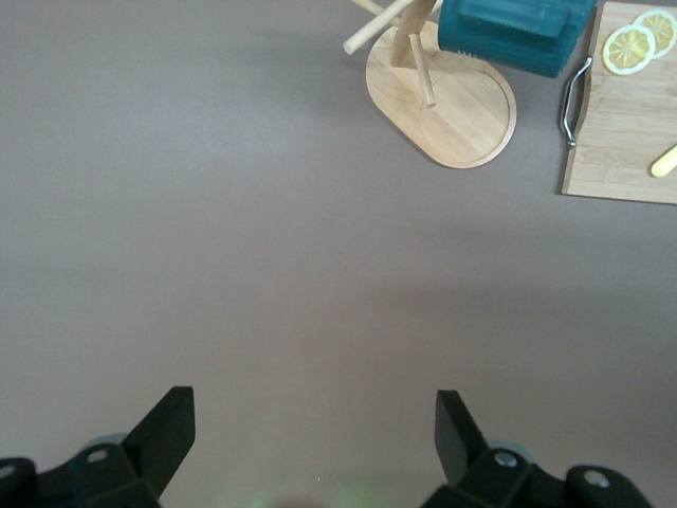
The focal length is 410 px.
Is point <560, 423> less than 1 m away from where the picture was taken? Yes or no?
Yes
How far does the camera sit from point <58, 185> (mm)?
576 mm
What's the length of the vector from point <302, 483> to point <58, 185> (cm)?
58.7 cm
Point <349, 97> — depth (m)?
0.547 m
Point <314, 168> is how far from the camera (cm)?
56.7 cm
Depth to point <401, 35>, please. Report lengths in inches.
16.6 in
